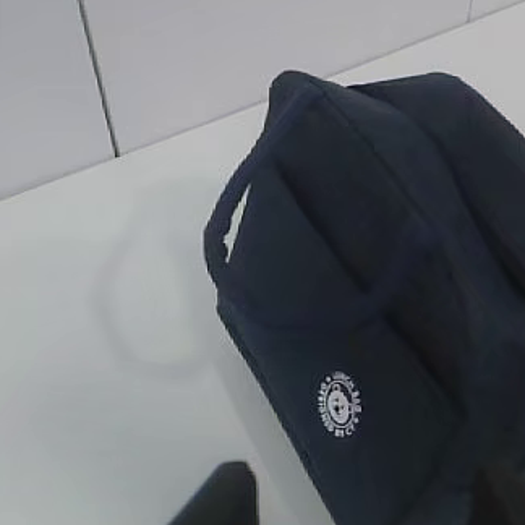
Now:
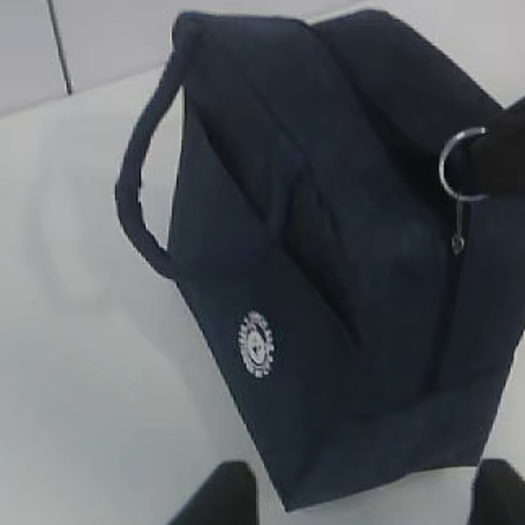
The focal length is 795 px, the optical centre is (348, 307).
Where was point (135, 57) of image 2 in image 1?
[178, 119]
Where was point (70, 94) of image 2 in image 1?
[118, 156]
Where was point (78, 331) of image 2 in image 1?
[126, 378]
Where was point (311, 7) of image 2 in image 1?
[344, 65]
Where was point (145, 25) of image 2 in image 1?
[187, 88]
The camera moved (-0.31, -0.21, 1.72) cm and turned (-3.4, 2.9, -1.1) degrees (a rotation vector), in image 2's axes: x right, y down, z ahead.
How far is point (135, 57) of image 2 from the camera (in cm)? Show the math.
Match in image 1: (178, 119)
Lens distortion: small
With the camera's turn undone = (178, 119) rotated by (3.4, -2.9, 1.1) degrees = (136, 62)
Shift in y = 62 - 57 = 5 px, too small to triangulate
Depth: about 65.3 cm
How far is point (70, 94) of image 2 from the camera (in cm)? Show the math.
Match in image 1: (118, 156)
Lens distortion: small
With the camera's turn undone = (118, 156) rotated by (3.4, -2.9, 1.1) degrees = (74, 99)
Shift in y = 99 - 94 = 5 px, too small to triangulate
Depth: about 64.1 cm
